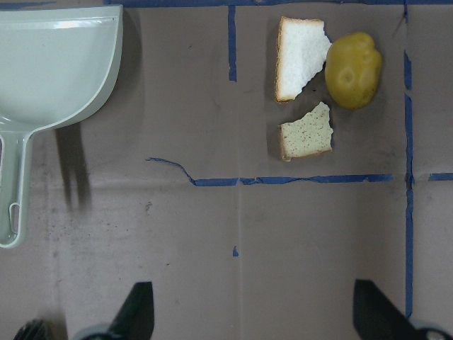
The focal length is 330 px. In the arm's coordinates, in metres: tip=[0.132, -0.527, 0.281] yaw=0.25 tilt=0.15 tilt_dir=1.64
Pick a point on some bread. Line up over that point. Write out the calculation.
Bread: pixel (302, 44)
Where the gripper would land: (232, 220)
Gap right in the picture: about 0.094 m
Gap up in the picture: about 0.227 m
Picture right, in the arm's axes = (cos(yaw), sin(yaw)) = (cos(0.25), sin(0.25)) = (0.969, 0.247)
Picture up, in the arm's axes = (-sin(yaw), cos(yaw)) = (-0.247, 0.969)
Move = gap right * picture right + gap up * picture up = 0.094 * (0.969, 0.247) + 0.227 * (-0.247, 0.969) = (0.035, 0.243) m
New position = tip + move = (0.132, -0.527) + (0.035, 0.243) = (0.167, -0.284) m
Distance to move = sqrt(0.035^2 + 0.243^2) = 0.246 m
Already lined up (within 0.02 m)? 0.246 >= 0.02, so no
